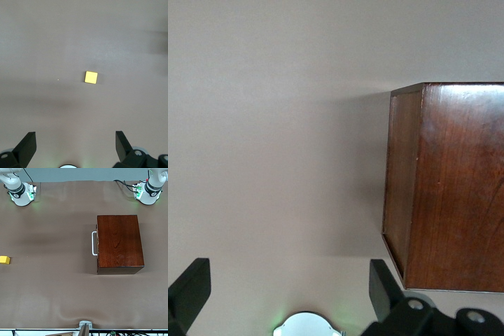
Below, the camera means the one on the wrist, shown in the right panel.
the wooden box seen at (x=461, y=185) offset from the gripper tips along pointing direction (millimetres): 259
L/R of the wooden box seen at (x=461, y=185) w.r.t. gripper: right
